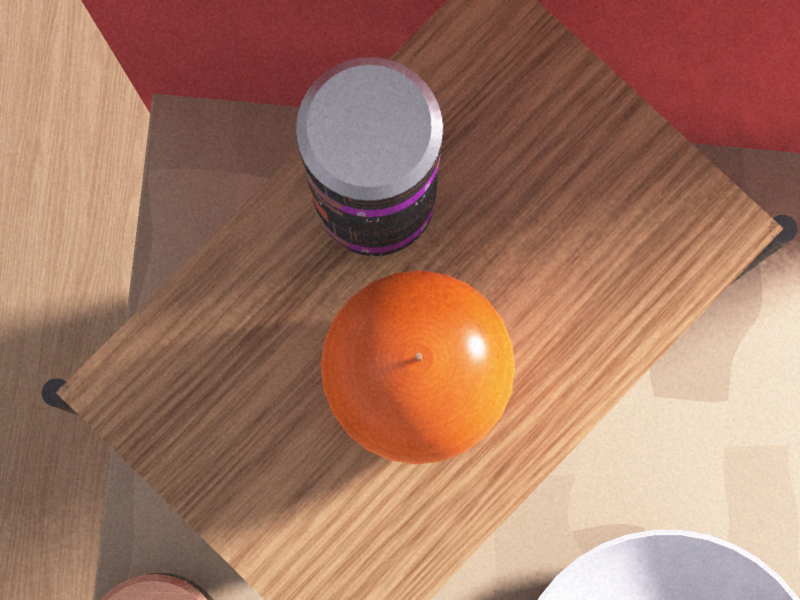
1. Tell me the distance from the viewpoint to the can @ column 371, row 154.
About 23.5 inches
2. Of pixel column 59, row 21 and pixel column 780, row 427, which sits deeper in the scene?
Pixel column 59, row 21
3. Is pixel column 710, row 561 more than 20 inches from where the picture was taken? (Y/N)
Y
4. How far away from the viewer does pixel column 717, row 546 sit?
About 39.8 inches
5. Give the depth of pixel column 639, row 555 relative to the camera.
About 40.4 inches
